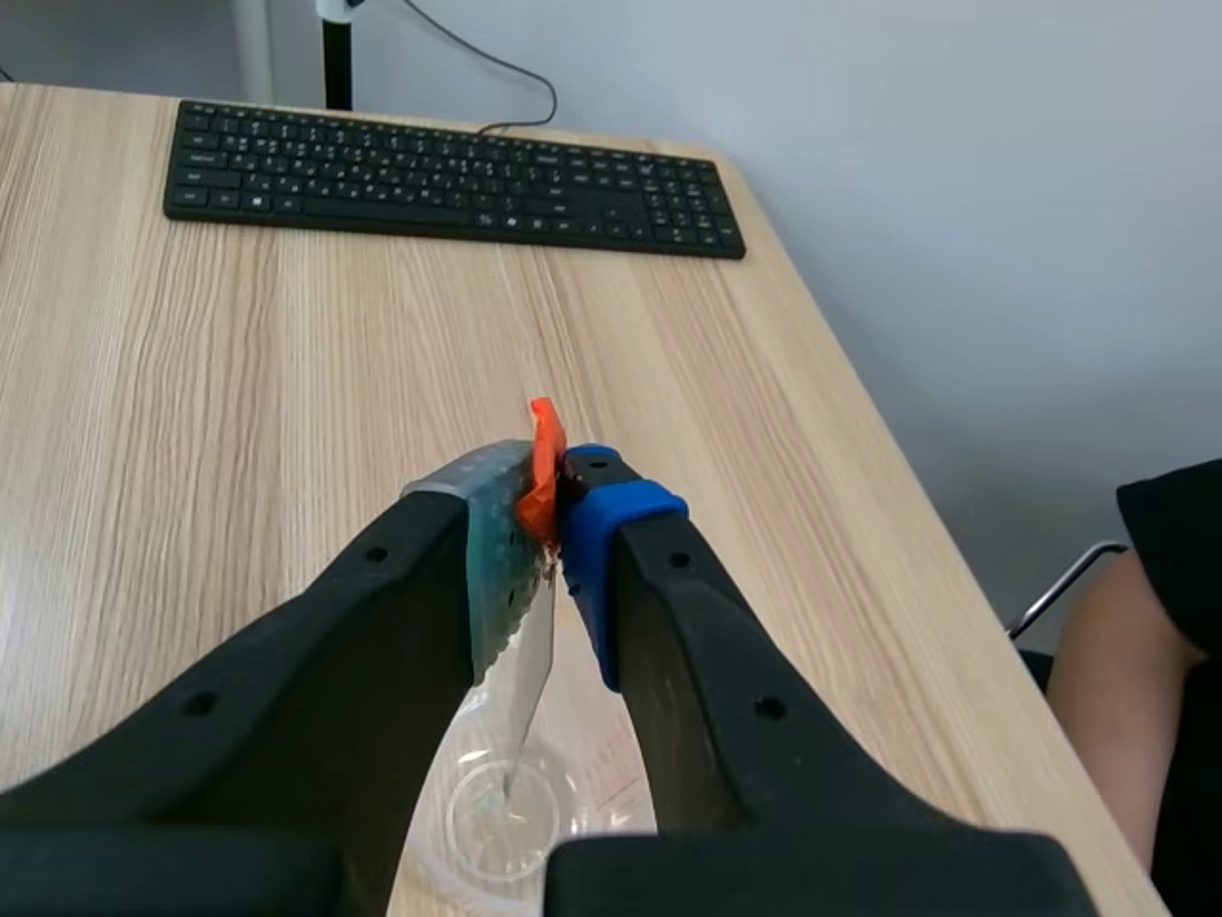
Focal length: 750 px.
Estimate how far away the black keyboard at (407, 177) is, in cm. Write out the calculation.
Real size ≈ 40.9 cm
Edges: (171, 159), (727, 202)
Size in the image = sqrt((727 - 171)^2 + (202 - 159)^2) = 558 px
Depth = focal length * real size / size in the image = 750 * 40.9 / 558 = 55.0 cm
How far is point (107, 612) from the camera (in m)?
0.325
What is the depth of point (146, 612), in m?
0.329
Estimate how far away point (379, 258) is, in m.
0.501
